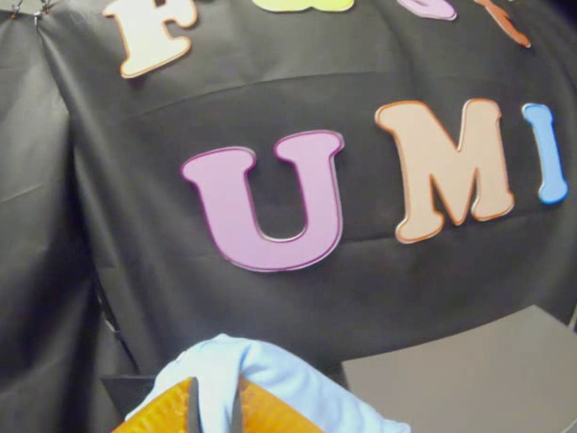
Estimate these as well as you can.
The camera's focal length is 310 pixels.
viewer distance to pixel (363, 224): 60.6 cm
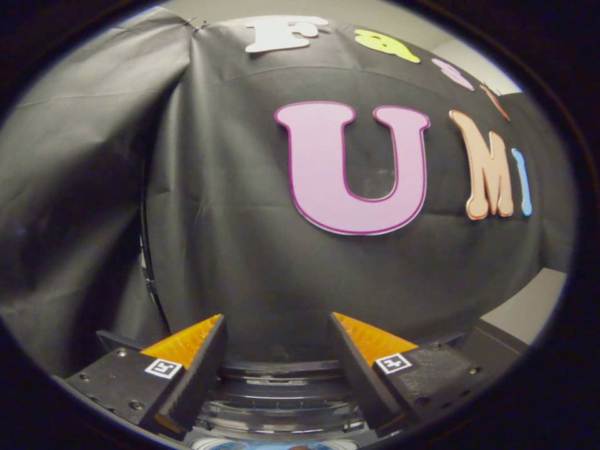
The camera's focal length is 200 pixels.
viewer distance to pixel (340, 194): 37.6 cm
